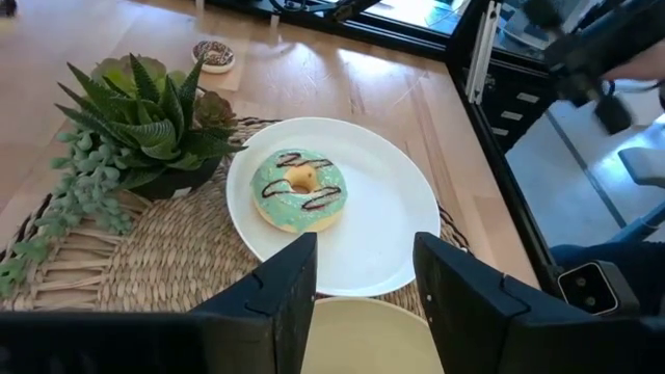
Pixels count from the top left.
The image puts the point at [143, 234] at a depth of 26.2 centimetres.
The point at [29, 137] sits 28.8 centimetres from the camera.
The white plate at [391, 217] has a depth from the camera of 33.4 centimetres.
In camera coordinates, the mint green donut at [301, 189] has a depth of 29.7 centimetres.
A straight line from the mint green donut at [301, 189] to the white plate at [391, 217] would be 9.6 centimetres long.
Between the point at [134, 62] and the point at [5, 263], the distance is 16.1 centimetres.
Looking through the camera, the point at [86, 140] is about 22.5 centimetres away.
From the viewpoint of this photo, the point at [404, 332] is 25.2 centimetres away.
